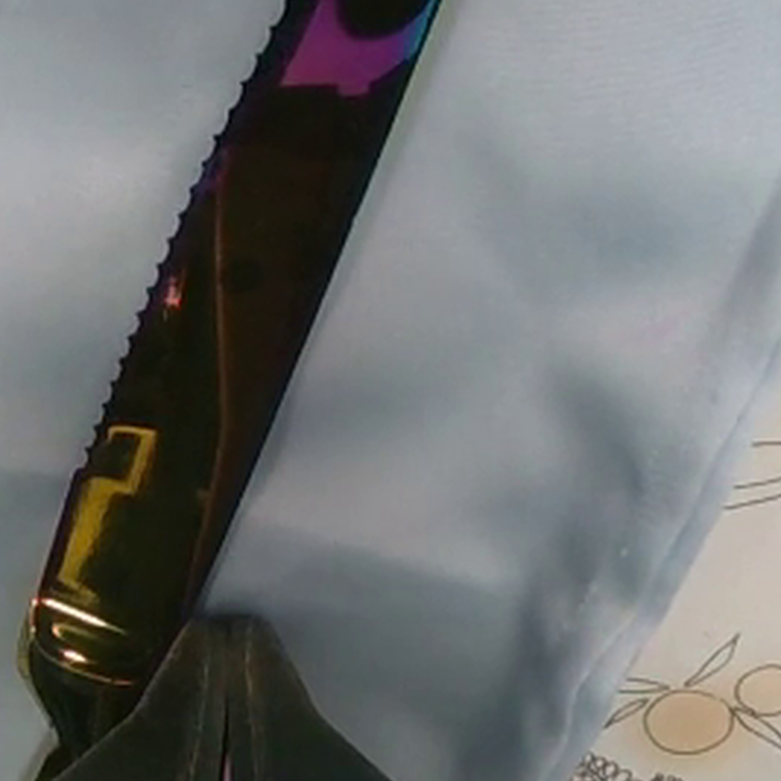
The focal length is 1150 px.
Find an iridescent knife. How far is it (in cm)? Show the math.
Pixel: (250, 264)
Opposite edges: (183, 222), (324, 279)
Apparent size = sqrt((324 - 183)**2 + (279 - 222)**2) = 152 px
Real size ~ 1.6 cm
Depth = focal length * real size / apparent size = 1150 * 1.6 / 152 = 12.1 cm
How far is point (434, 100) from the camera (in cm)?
11.6
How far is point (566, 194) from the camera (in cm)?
11.8
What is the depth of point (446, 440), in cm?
13.2
